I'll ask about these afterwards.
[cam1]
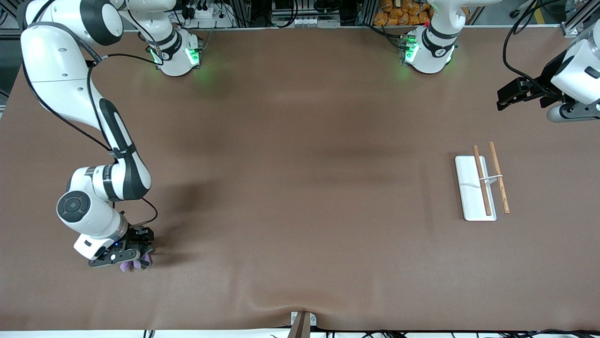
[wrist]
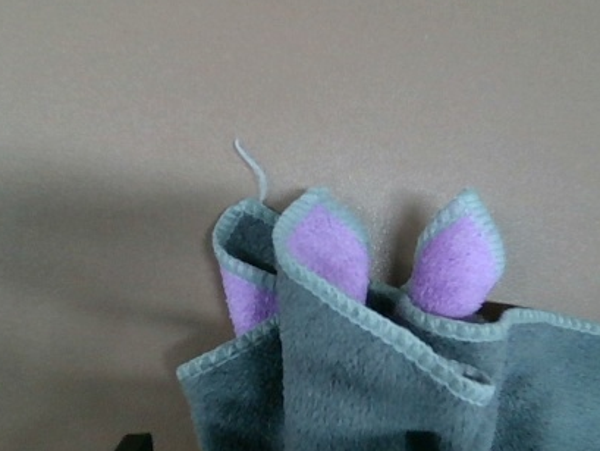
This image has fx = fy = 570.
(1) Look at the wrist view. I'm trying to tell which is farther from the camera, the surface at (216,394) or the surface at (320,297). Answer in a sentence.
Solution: That would be the surface at (216,394).
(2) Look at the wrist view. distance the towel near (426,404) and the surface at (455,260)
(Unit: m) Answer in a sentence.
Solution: It comes to 0.042 m.
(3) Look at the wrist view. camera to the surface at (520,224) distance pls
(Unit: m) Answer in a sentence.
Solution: The depth is 0.195 m.
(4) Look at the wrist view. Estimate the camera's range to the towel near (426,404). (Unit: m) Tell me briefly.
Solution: Roughly 0.146 m.
